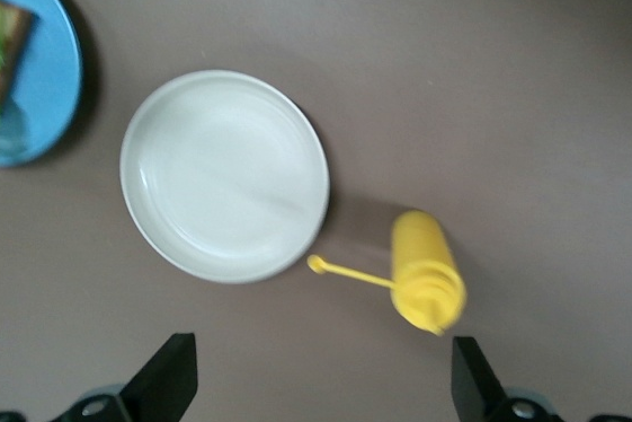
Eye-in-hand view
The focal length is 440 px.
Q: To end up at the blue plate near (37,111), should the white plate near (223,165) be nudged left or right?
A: left
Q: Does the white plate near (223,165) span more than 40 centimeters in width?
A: no
